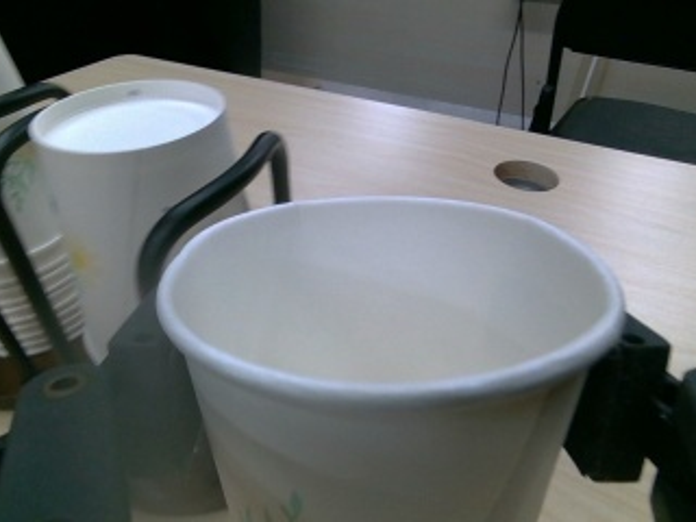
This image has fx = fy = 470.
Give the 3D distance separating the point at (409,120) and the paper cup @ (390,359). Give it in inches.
About 15.1 inches
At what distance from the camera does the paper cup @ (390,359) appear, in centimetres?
About 11.3 centimetres
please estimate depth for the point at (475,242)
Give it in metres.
About 0.096 metres
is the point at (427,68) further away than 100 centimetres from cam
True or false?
True
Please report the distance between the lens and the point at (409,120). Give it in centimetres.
About 45.9 centimetres
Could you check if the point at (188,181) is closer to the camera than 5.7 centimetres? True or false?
False
